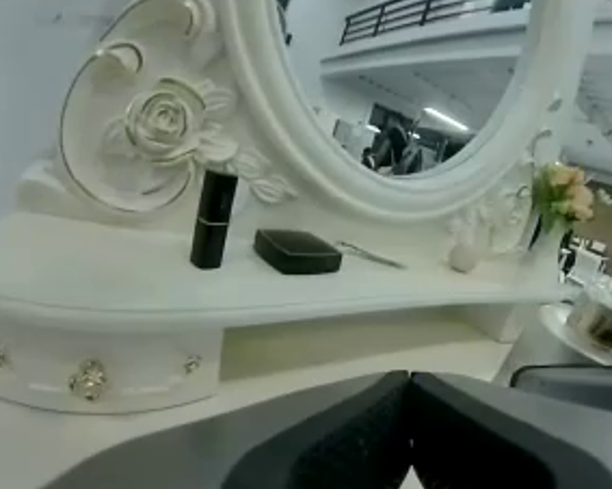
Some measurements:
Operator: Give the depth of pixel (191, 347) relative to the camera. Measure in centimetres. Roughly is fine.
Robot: 23 cm
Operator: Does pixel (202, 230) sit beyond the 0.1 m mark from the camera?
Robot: yep
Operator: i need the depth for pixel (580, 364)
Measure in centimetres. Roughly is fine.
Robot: 10 cm
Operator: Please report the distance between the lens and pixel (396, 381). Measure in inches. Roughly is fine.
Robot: 4 in
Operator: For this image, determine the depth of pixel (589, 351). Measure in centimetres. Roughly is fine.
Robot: 11 cm
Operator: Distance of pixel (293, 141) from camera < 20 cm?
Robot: nope
